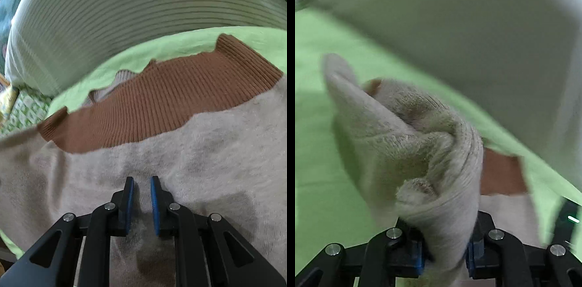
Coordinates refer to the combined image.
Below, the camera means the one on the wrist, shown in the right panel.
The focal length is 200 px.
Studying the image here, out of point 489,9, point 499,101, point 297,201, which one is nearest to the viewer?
point 297,201

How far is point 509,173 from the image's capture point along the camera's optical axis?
39.3 cm

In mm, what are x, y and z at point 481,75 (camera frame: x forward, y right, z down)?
(355, 78, -125)

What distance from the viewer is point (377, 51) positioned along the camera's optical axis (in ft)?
1.120

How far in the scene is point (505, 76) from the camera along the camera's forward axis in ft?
1.142

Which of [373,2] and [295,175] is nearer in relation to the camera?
[295,175]

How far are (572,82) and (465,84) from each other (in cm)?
21.1

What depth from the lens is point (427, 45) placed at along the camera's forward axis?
329mm

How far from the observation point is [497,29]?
11.33 inches

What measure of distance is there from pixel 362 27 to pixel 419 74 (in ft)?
0.466

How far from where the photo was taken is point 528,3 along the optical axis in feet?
0.803

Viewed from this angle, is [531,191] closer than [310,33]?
No

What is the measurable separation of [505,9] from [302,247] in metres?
0.419

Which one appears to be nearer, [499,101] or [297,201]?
[297,201]

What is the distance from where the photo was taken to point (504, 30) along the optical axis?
28.7 centimetres

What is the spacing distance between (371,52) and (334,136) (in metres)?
0.181

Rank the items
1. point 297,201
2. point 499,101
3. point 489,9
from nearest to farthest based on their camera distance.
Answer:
1. point 297,201
2. point 489,9
3. point 499,101

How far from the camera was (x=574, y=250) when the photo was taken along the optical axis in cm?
40.4

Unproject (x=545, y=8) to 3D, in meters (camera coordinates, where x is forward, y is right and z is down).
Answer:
(0.242, 0.169, -0.215)

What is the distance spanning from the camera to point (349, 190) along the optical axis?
230 millimetres

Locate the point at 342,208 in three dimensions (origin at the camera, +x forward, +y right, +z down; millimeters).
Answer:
(215, -113, 76)

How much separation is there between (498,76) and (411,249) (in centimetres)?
34.4
